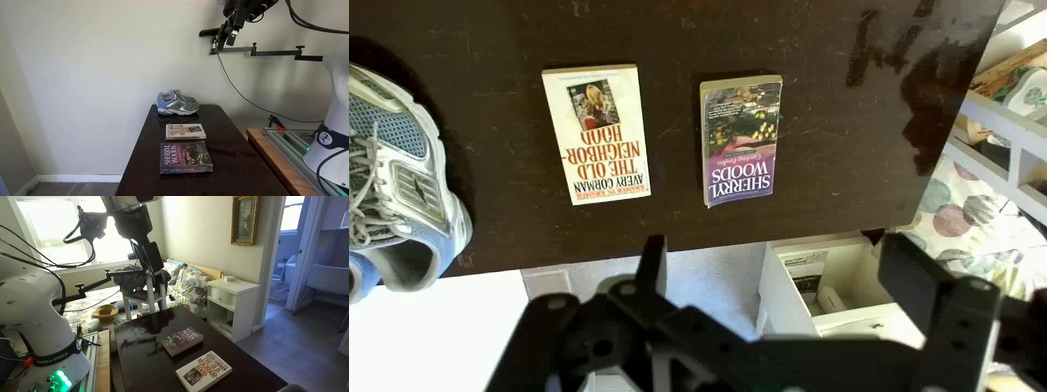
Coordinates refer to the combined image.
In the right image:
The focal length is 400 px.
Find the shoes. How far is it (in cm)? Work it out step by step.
Pixel: (411, 182)
Endpoints: (410, 94), (410, 291)
Span in pixels = 291 − 94 = 197 px
Real span ≈ 23.8 cm
Depth = focal length × real span ÷ span in pixels = 400 × 23.8 ÷ 197 = 48.3 cm
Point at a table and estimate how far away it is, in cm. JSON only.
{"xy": [839, 164], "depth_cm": 61.9}
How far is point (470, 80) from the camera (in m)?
0.451
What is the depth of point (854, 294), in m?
1.672
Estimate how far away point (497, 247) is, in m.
0.573
